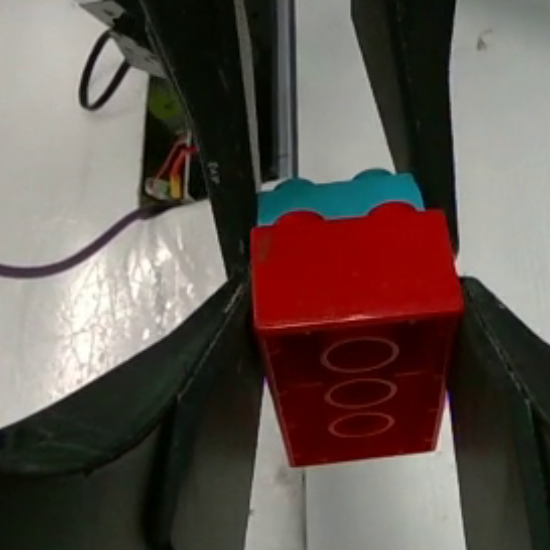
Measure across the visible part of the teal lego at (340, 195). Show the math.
Actual size ≈ 3.0 cm
Edges: (258, 205), (417, 187)
Apparent size = sqrt((417 - 258)^2 + (205 - 187)^2) = 160 px
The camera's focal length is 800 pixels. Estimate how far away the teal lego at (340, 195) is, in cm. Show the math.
Distance from the camera = focal length * actual size / apparent size = 800 * 3.0 / 160 = 15.0 cm
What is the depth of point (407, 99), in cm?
15.2
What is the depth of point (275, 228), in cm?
12.9
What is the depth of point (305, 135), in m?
0.553
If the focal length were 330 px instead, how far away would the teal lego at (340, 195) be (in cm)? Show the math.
Distance from the camera = focal length * actual size / apparent size = 330 * 3.0 / 160 = 6.2 cm
